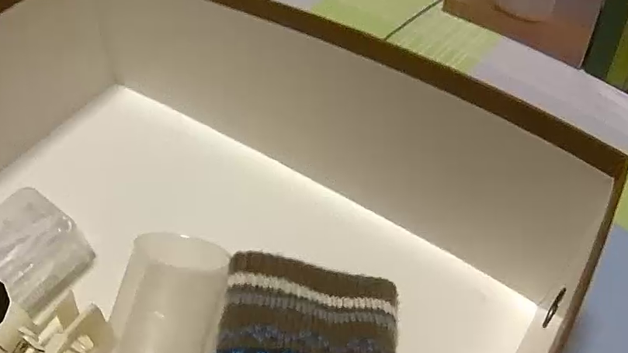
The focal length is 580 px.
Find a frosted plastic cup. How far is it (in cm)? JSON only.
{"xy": [164, 319], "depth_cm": 28.2}
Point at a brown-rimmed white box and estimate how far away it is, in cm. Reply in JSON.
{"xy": [326, 30], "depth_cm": 26.2}
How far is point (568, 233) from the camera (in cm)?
24.2
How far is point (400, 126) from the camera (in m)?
0.273
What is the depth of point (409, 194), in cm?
30.2
